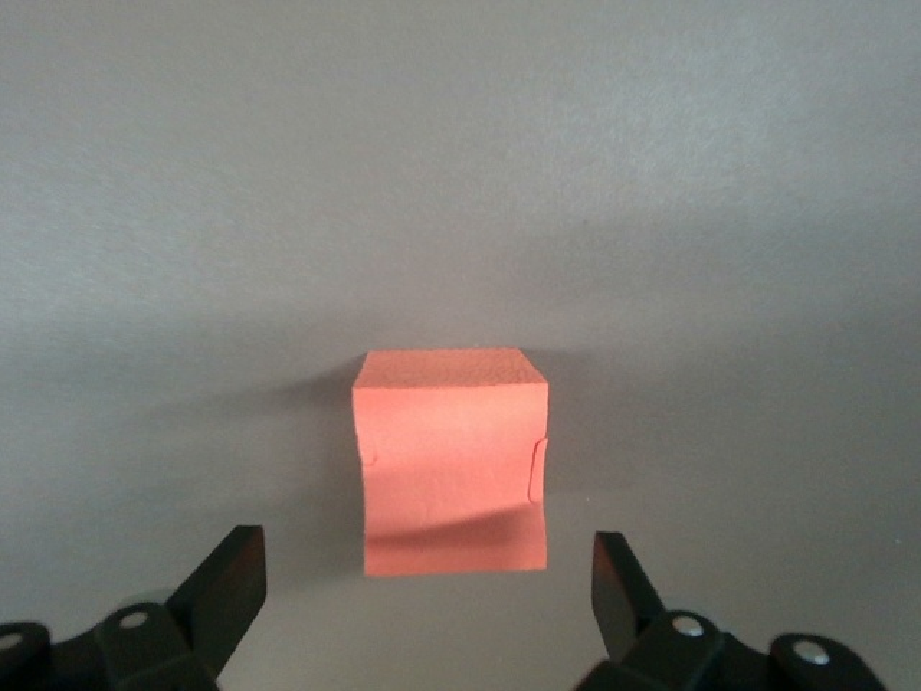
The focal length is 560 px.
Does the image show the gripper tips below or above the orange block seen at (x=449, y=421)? Below.
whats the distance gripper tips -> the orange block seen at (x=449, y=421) 0.042 m.
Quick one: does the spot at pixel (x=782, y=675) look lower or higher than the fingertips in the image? Lower.
